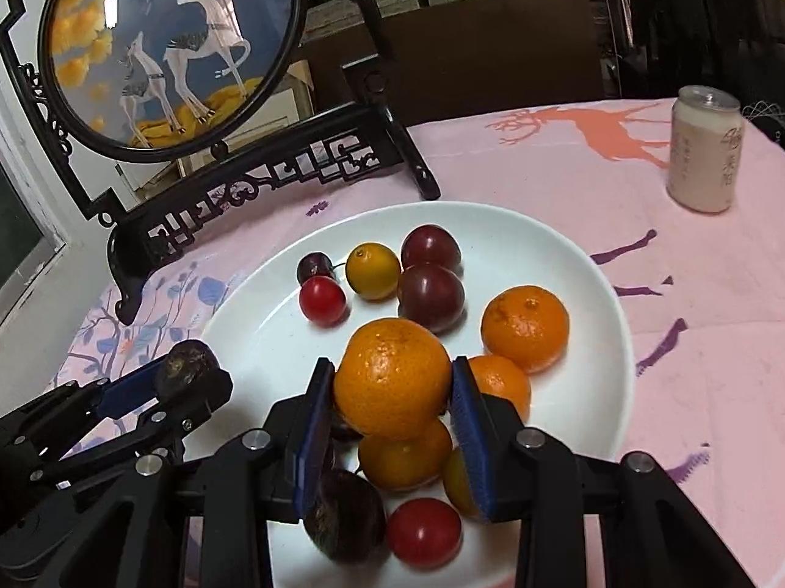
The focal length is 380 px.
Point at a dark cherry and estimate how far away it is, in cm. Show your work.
Location: (429, 242)
Edges: (402, 245), (459, 248)
Span in pixels = √((459 - 402)² + (248 - 245)²) = 57 px
Real span ≈ 3.5 cm
Distance from the camera = focal length × real span / span in pixels = 380 × 3.5 / 57 = 23.3 cm
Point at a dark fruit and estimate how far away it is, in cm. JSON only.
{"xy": [344, 523], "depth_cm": 11.8}
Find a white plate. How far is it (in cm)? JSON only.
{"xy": [259, 336], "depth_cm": 25.2}
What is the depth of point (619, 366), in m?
0.14
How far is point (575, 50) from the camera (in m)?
0.77
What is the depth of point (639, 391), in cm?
15.3
